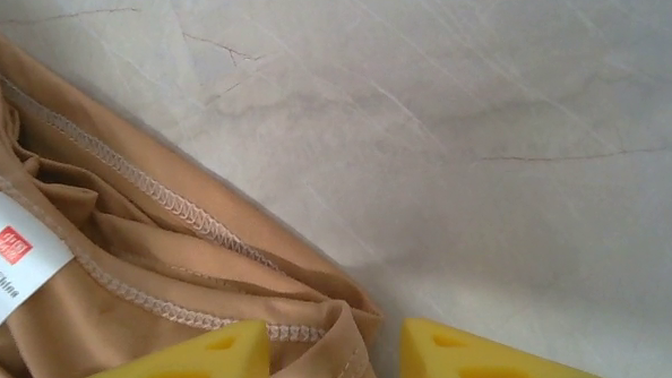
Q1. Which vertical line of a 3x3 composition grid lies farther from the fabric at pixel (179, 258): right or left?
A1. Right.

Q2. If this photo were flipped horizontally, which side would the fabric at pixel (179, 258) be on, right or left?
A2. Right.

